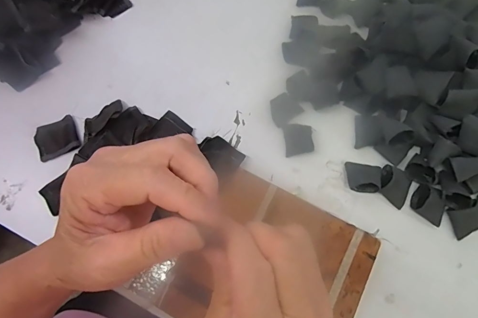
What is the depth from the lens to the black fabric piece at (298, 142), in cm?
42.1
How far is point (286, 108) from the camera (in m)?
0.426
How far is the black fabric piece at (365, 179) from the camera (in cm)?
38.7
